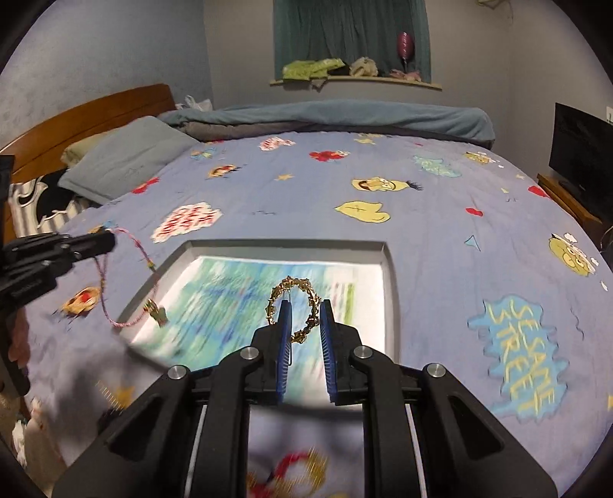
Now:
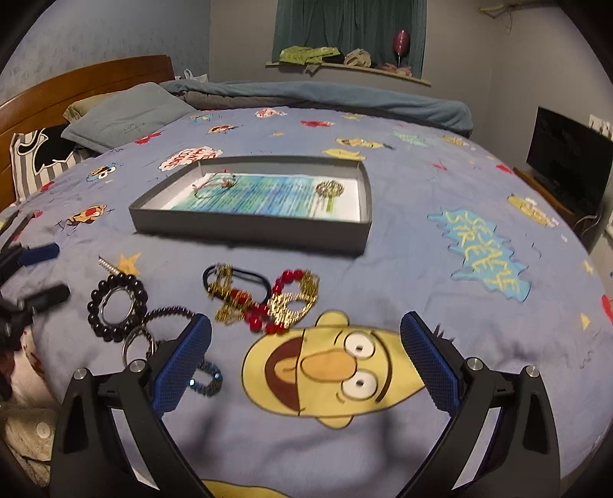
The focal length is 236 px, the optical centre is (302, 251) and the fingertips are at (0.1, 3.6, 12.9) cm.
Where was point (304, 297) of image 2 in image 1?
[310, 479]
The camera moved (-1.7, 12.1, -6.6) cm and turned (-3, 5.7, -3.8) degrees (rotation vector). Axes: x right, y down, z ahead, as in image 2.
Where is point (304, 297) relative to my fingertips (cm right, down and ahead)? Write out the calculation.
Match in image 1: (310, 479)
Lens distortion: too large to triangulate
Estimated depth ~ 18.4 cm
Right of the camera = (x - centre x) * depth / focal length = (304 - 302) * 18.4 / 236 = 0.2 cm
Down from the camera = (y - centre y) * depth / focal length = (297 - 251) * 18.4 / 236 = 3.6 cm
Offset = (right, down, depth) - fingertips = (0.2, 3.6, 18.4) - (0.1, 3.6, 12.9) = (0.1, 0.0, 5.5) cm
If I closed now, would that point be between the fingertips? no
